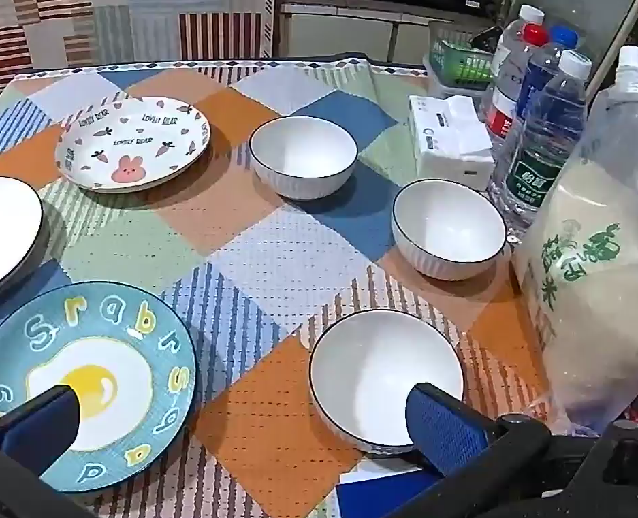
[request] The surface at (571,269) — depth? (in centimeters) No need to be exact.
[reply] 39 centimeters.
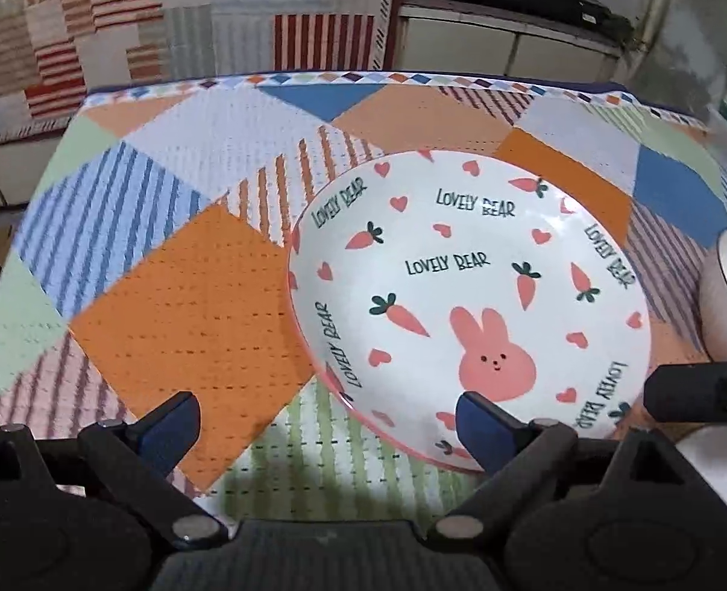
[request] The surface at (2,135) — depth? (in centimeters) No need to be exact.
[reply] 95 centimeters.
